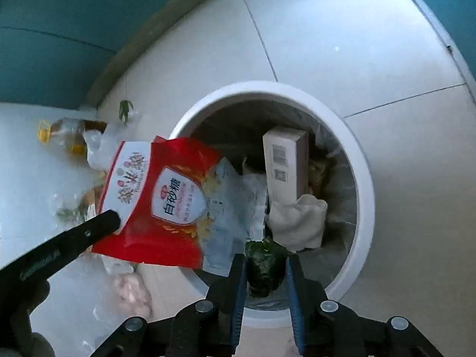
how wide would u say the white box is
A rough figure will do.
approx. 0.04 metres
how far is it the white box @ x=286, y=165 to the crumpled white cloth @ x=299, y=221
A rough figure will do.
approx. 0.07 metres
